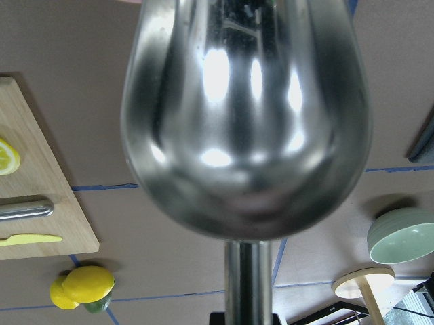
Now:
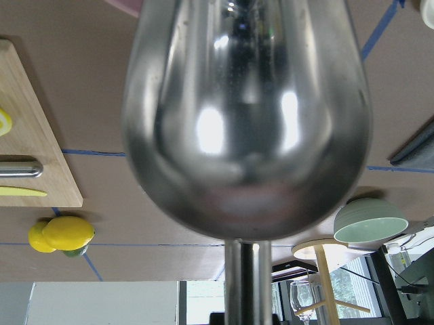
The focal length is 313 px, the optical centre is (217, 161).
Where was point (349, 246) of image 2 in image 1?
[396, 275]
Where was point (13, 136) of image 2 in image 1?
[23, 173]
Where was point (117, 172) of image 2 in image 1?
[128, 207]
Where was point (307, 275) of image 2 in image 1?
[358, 319]
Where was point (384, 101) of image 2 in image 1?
[379, 89]
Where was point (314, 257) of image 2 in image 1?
[359, 294]
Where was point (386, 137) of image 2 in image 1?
[394, 130]
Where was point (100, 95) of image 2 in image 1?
[98, 121]
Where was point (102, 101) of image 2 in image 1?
[101, 127]
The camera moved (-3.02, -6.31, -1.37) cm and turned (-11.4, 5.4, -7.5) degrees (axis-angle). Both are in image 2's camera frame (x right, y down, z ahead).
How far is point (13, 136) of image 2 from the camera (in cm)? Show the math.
Match in image 1: (23, 173)
Lens distortion: small
Without the rotation = (23, 173) rotated by (11.4, -5.4, 7.5) degrees = (-21, 79)
Parallax in y = 79 - 136 = -57 px
Pixels from centre = 79 - 161 = -82 px
Depth = (focal length * move down - pixels from centre * move ahead) / parallax = (313 * (-6.31) - (-82) * (-1.37)) / (-57) = (-1975.03 - 112.34) / (-57) = -2087.37 / (-57) = 36.6 cm
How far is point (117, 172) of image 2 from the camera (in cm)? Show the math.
Match in image 1: (128, 207)
Lens distortion: small
Without the rotation = (128, 207) rotated by (11.4, -5.4, 7.5) degrees = (94, 131)
Parallax in y = 131 - 172 = -41 px
Pixels from centre = 131 - 161 = -30 px
Depth = (focal length * move down - pixels from centre * move ahead) / parallax = (313 * (-6.31) - (-30) * (-1.37)) / (-41) = (-1975.03 - 41.1) / (-41) = -2016.13 / (-41) = 49.2 cm
